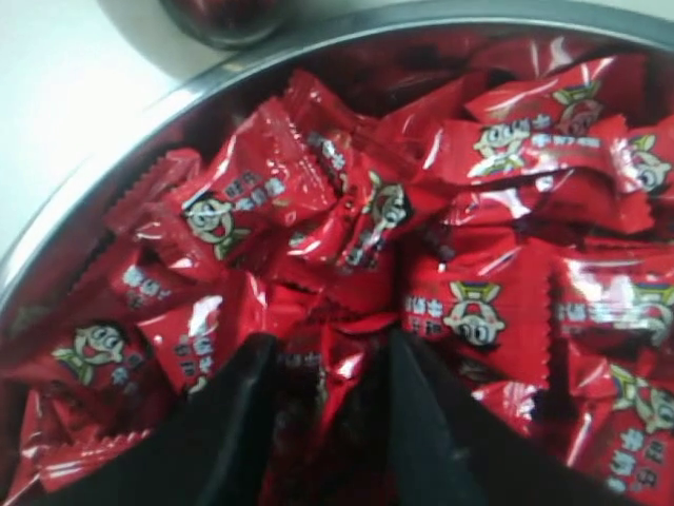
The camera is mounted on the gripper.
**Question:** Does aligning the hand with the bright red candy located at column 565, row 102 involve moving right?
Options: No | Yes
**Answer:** Yes

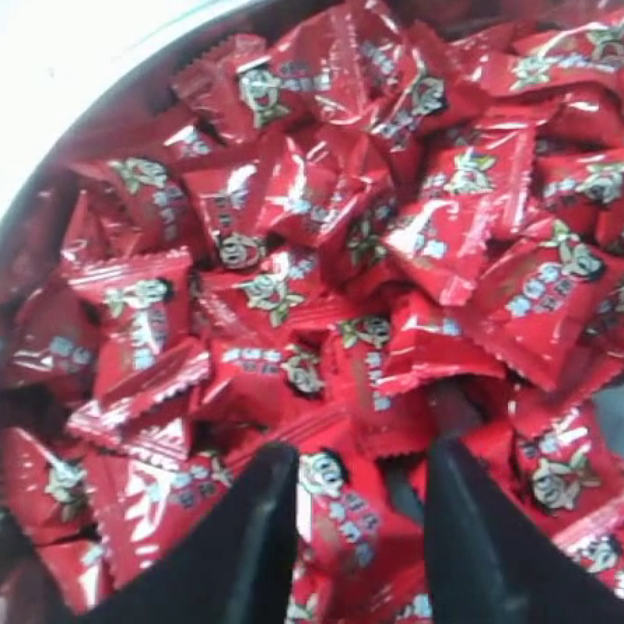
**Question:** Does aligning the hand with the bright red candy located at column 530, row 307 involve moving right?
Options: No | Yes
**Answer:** Yes

